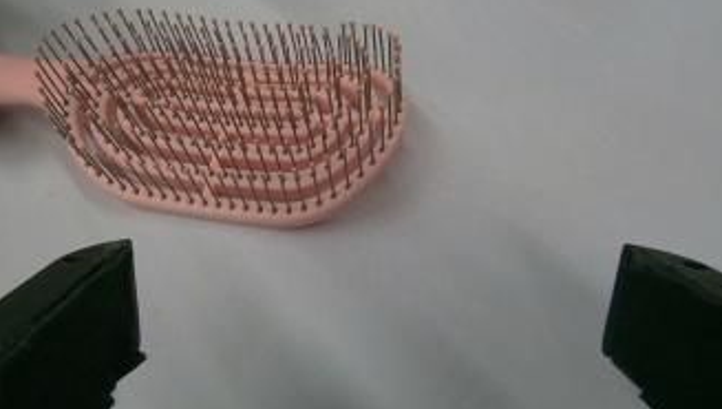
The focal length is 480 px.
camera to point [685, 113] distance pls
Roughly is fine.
18 cm

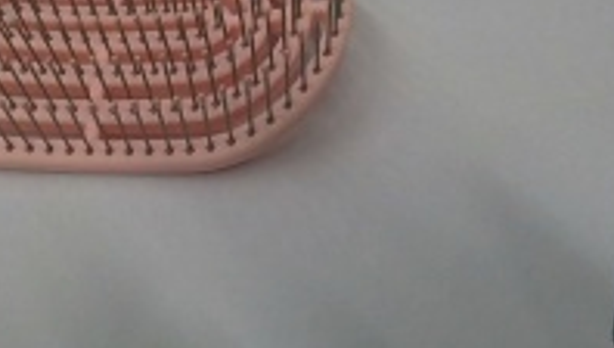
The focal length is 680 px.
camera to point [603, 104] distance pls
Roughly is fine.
17 cm

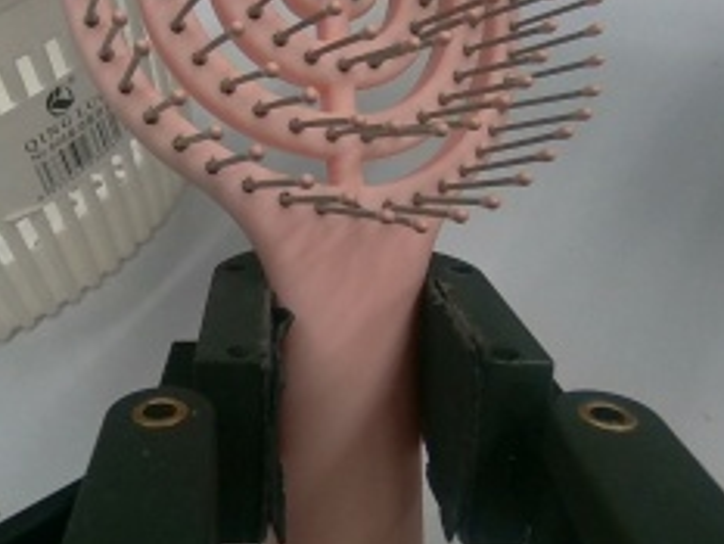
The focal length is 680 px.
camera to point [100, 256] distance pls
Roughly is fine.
20 cm

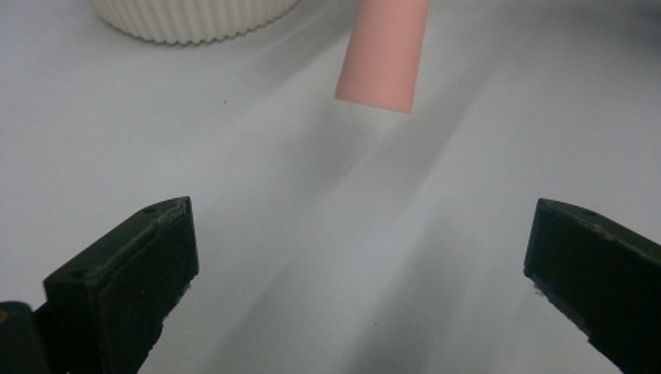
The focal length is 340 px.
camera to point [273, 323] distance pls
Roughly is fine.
12 cm

